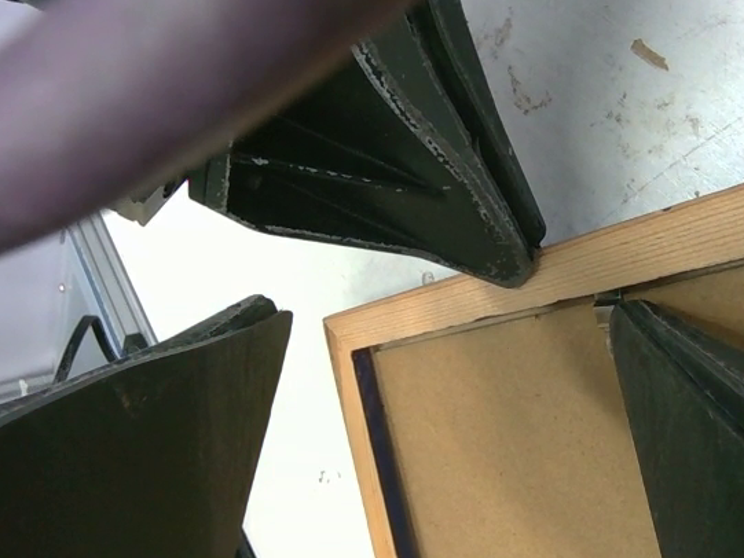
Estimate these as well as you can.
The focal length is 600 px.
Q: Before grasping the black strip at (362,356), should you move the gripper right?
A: no
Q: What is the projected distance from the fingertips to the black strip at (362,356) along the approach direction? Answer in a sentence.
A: The black strip at (362,356) lies ahead of the gripper tips, along the gripper axis, by 2.7 centimetres.
